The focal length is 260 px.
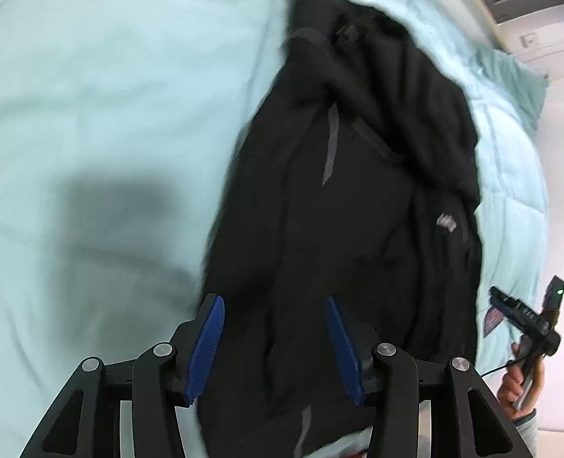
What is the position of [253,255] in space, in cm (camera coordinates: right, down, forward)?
(-2.2, 2.0, 19.9)

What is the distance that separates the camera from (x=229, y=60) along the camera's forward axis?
0.225m

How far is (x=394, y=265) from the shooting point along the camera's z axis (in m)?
0.271

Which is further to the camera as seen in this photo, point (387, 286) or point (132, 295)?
point (387, 286)

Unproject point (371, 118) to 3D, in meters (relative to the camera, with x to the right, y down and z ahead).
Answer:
(0.099, -0.122, 0.254)

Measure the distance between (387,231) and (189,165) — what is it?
8.52 inches

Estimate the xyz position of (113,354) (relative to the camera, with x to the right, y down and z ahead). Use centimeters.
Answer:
(-12.9, 9.6, 15.0)

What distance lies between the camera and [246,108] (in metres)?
0.228

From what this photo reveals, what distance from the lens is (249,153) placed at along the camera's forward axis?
0.209 meters

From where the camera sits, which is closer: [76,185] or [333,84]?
[76,185]

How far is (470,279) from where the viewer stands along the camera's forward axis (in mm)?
334

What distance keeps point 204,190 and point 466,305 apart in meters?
0.404

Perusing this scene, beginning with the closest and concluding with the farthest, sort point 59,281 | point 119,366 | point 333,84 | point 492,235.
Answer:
point 119,366
point 59,281
point 333,84
point 492,235

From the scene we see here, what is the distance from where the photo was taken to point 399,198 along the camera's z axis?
29.1 cm

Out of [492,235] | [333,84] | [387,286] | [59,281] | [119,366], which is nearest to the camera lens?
[119,366]

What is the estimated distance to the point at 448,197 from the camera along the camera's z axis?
0.324m

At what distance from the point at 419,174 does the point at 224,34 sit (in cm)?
29.6

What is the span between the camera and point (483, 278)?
19.67 inches

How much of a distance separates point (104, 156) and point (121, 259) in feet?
0.269

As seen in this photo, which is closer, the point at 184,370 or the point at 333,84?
the point at 184,370

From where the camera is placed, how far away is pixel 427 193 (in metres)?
0.312

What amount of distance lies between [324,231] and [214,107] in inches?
6.05

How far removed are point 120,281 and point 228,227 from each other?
0.310ft
